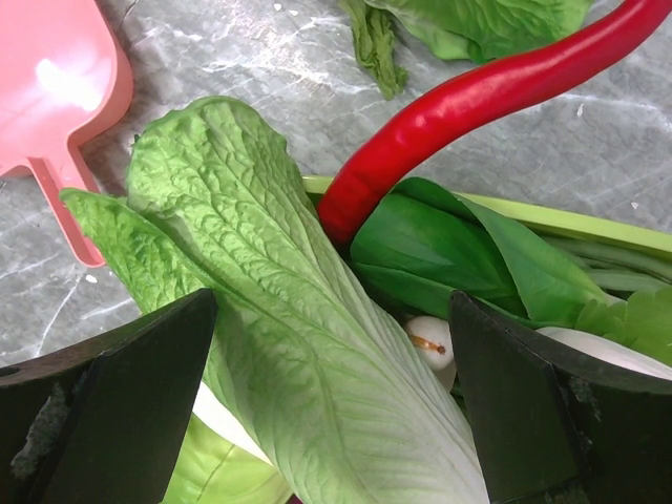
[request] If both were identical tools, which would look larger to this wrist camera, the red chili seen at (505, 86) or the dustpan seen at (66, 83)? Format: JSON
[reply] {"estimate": "the red chili"}
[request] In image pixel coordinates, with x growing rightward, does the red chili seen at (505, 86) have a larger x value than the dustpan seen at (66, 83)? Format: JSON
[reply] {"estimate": "yes"}
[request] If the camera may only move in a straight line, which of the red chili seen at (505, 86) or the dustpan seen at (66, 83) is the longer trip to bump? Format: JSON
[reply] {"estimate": "the dustpan"}
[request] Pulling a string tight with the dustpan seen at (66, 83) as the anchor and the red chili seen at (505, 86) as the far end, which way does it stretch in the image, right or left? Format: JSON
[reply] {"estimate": "right"}
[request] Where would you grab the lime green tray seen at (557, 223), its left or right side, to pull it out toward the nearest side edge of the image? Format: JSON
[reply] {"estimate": "right"}
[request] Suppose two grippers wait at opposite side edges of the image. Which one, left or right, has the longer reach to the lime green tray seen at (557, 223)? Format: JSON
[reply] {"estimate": "left"}
